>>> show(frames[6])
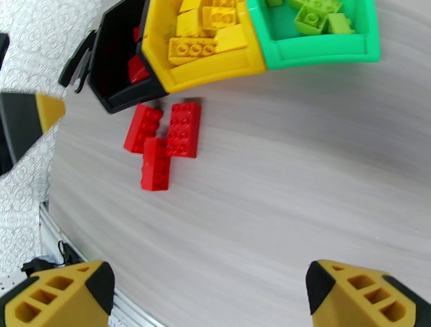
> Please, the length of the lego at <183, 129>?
6.2 cm
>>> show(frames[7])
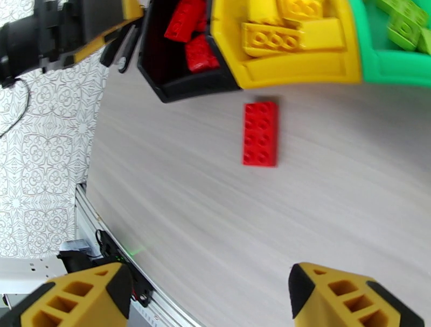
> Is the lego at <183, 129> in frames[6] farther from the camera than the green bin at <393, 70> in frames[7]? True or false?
True
